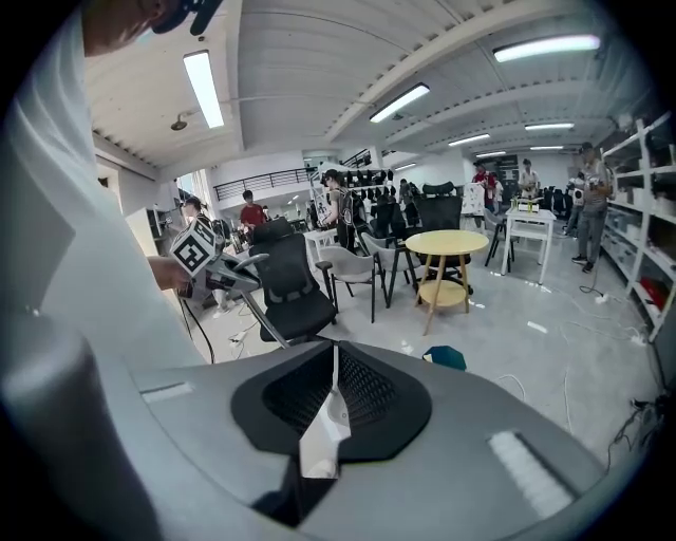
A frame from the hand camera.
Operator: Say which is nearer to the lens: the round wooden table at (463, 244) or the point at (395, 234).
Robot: The round wooden table at (463, 244)
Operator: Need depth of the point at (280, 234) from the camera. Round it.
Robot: 132 centimetres
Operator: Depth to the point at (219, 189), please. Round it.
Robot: 598 centimetres
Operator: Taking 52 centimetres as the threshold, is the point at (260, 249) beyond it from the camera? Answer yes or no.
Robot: Yes
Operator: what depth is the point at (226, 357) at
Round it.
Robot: 123 centimetres
